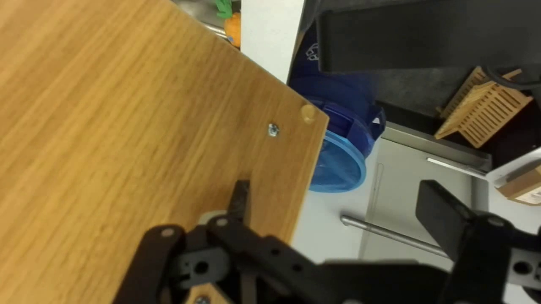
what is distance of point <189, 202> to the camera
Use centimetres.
14.7 cm
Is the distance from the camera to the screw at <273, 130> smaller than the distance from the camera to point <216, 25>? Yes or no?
yes
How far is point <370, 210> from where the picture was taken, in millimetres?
1878 mm
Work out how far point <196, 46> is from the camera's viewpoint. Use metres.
0.171 m
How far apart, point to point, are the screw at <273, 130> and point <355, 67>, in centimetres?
5.8 cm
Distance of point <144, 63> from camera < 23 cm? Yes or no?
yes
